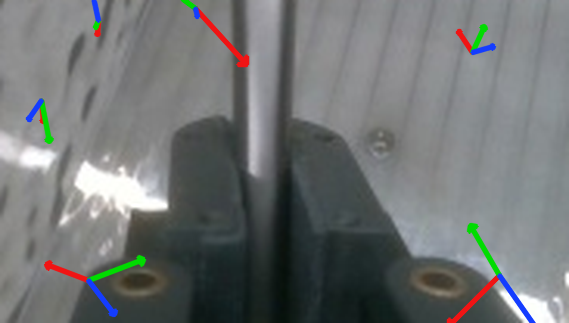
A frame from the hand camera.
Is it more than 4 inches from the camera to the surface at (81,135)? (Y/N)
Y
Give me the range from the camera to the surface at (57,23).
The z-distance from the camera to the surface at (57,23) is 5.5 inches.
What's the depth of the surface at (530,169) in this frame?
The photo places the surface at (530,169) at a depth of 7.3 inches.
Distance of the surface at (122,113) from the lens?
Seen from the camera, the surface at (122,113) lies at a depth of 7.3 inches.
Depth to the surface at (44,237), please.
From the viewpoint of this photo, the surface at (44,237) is 6.6 inches away.
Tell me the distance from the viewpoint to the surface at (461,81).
The photo places the surface at (461,81) at a depth of 7.6 inches.
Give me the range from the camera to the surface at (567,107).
The distance from the camera to the surface at (567,107) is 7.6 inches.
